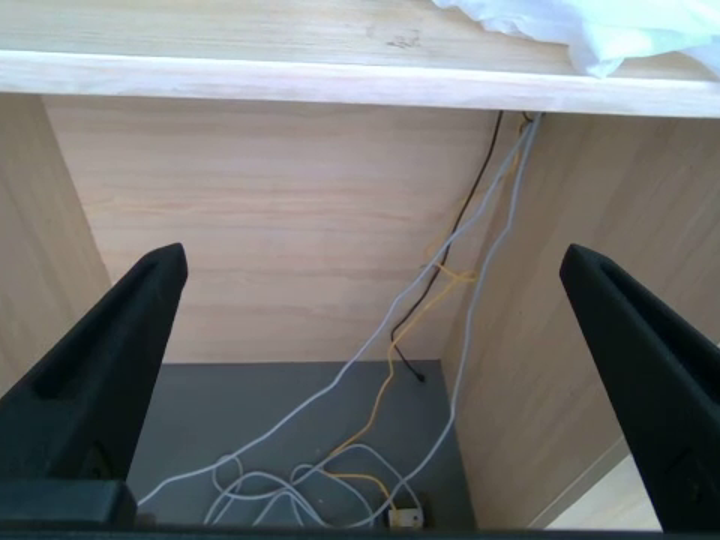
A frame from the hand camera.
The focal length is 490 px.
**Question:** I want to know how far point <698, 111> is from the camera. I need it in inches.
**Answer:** Approximately 10.5 in

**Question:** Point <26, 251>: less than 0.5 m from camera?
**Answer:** No

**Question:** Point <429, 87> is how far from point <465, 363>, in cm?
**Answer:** Approximately 87.9 cm

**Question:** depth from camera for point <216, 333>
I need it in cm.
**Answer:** Approximately 109.4 cm

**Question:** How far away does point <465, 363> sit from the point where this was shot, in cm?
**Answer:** Approximately 105.7 cm

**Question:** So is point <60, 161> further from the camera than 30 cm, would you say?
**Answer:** Yes

